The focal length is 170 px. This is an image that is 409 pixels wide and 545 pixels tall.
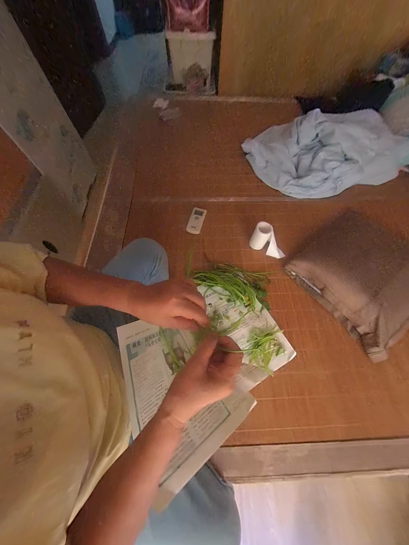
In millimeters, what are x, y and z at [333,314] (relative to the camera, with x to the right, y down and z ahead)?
(432, 140, 581)

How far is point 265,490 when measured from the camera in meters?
0.86

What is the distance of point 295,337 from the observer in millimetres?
548

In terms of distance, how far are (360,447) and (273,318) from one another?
0.36m

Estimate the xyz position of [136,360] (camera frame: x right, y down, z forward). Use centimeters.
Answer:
(-15.2, 19.8, 39.0)

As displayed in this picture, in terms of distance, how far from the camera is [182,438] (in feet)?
1.19

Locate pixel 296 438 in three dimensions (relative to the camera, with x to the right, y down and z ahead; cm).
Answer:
(23.5, 42.3, 44.2)

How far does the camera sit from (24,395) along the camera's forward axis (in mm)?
191

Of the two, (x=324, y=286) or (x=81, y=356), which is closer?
(x=81, y=356)

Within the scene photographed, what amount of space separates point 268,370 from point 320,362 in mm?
164

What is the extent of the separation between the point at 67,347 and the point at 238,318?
447mm

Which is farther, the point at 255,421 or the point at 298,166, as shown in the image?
the point at 298,166

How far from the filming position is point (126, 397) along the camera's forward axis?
1.128 ft

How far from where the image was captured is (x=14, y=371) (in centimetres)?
19.0

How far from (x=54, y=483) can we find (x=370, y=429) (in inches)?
26.95

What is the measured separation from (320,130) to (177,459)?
144.4cm

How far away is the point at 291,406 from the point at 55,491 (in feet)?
1.66

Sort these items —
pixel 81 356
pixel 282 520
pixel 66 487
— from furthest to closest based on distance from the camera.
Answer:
pixel 282 520
pixel 81 356
pixel 66 487

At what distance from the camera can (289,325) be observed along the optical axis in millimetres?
559

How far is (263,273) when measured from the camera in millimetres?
630

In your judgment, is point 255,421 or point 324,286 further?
point 324,286

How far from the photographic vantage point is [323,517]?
2.532 ft

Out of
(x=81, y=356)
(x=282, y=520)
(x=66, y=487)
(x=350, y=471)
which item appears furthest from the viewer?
(x=282, y=520)
